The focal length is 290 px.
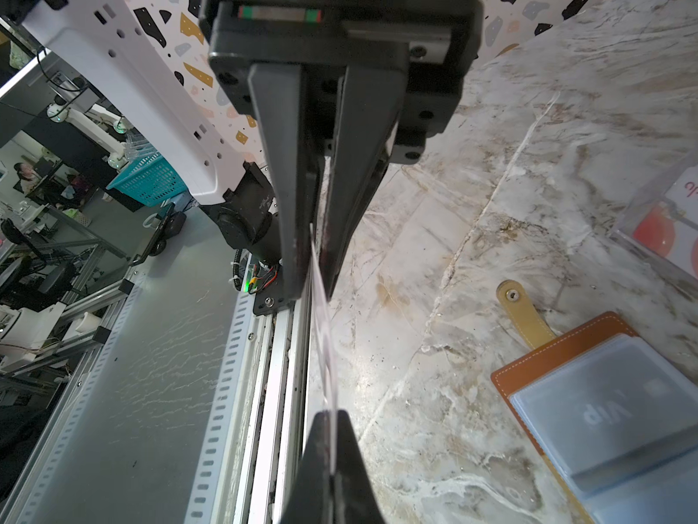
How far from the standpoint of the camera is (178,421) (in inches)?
15.12

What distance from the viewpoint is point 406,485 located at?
241mm

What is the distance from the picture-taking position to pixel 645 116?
1.051 feet

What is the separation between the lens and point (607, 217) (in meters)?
0.284

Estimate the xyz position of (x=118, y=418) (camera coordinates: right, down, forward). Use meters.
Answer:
(-0.367, 0.232, 0.444)

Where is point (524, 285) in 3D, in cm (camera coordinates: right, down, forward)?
(16.3, 2.0, 28.4)

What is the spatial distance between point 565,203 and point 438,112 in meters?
0.250

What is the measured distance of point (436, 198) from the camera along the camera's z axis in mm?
390

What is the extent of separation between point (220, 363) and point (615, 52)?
0.641m

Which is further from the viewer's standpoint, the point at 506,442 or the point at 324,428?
the point at 506,442

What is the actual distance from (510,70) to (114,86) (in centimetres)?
51.9

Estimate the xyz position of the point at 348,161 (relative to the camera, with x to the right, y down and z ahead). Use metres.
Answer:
(-0.001, -0.033, 0.103)

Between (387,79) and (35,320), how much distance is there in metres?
1.031

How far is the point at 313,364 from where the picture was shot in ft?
1.111

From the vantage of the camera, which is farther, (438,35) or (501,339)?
(501,339)

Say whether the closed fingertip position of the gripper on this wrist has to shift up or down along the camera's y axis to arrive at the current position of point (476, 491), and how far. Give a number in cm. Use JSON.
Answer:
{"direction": "down", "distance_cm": 10.7}

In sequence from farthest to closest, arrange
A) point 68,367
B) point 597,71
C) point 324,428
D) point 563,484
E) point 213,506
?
point 68,367 > point 597,71 > point 213,506 > point 563,484 > point 324,428

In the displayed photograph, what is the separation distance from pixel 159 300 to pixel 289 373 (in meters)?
0.399

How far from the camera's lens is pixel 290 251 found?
11.0 centimetres

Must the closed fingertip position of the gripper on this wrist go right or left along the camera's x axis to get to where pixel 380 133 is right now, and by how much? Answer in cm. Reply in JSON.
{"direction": "right", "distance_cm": 1.7}

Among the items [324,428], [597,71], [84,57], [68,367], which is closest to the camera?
[324,428]

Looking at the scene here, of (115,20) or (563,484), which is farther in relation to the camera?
(115,20)

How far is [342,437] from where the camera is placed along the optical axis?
0.079 meters

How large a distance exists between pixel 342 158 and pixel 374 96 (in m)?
0.021

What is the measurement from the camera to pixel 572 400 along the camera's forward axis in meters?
0.219

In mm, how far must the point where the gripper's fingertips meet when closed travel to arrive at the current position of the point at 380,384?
212

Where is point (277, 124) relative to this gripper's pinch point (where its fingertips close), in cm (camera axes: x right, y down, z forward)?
(-1.8, -9.5, 0.7)
